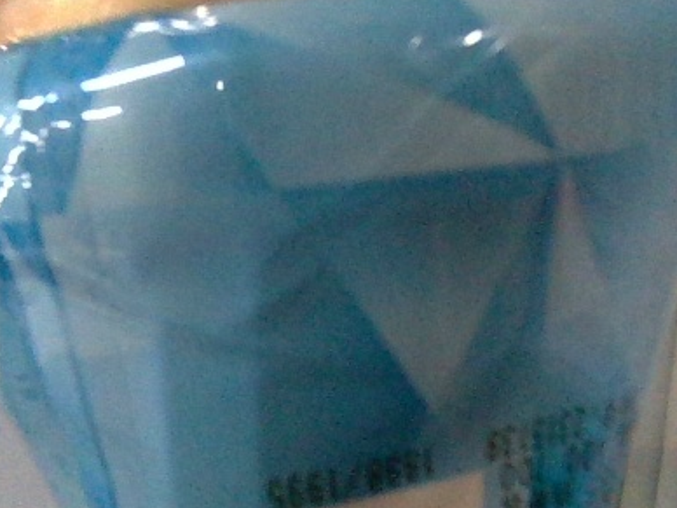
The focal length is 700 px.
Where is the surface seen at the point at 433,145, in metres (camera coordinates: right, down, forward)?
(0.008, -0.009, 0.061)

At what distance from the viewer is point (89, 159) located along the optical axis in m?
0.06

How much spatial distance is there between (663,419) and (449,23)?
55.1 centimetres

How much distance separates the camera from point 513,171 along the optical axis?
0.207 feet

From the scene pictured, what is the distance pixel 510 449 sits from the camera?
6.5cm

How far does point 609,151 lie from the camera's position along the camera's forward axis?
6.9cm

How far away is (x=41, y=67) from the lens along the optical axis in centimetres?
7.4

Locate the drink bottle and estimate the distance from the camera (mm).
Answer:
(304, 323), 58 mm

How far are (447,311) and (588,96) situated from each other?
2.5cm

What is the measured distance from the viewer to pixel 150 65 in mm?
61

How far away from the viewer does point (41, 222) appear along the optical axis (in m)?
0.06

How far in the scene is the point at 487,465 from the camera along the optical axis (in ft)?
0.21

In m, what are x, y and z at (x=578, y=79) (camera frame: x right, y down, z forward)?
(0.022, -0.016, 0.066)

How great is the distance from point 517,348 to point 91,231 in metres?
0.04

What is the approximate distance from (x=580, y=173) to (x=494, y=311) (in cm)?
1.6
